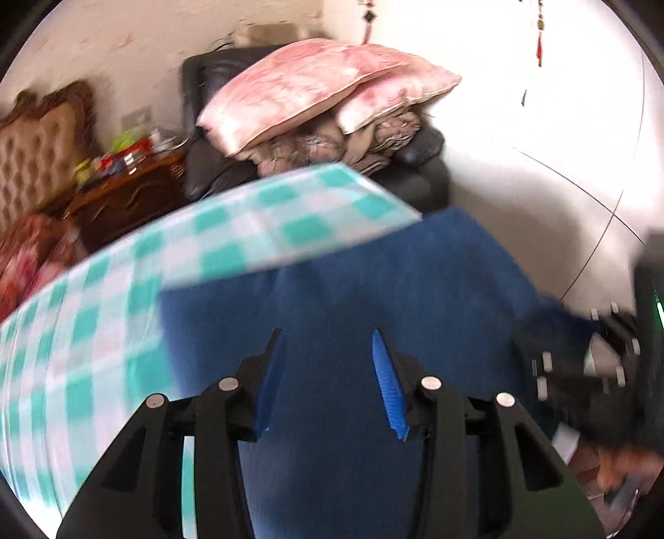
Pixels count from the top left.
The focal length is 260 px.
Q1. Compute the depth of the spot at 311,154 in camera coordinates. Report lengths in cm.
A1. about 63.5 centimetres

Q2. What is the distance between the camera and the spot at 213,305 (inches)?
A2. about 6.9 inches

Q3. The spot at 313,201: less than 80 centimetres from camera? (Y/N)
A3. Y

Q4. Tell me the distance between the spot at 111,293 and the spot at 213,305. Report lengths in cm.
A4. about 21.7 centimetres

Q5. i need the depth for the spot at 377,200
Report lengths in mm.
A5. about 366 millimetres

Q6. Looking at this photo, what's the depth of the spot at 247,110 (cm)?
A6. about 50.0 centimetres

